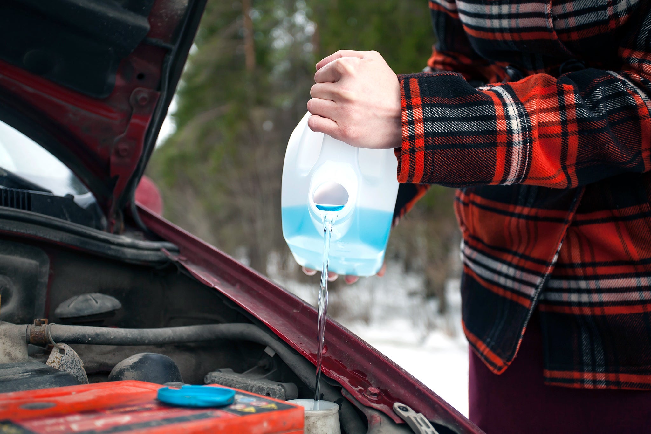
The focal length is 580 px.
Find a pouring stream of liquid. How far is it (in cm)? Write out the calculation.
Location: (323, 301)
Opposite edges: (316, 409), (327, 213)
Size in pixels = sqrt((327 - 316)^2 + (409 - 213)^2) = 196 px
True size ≈ 21.0 cm
Distance from the camera = focal length * true size / size in pixels = 580 * 21.0 / 196 = 62.1 cm
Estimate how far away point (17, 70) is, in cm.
73.5
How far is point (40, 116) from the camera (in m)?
0.792
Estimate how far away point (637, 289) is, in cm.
60.2
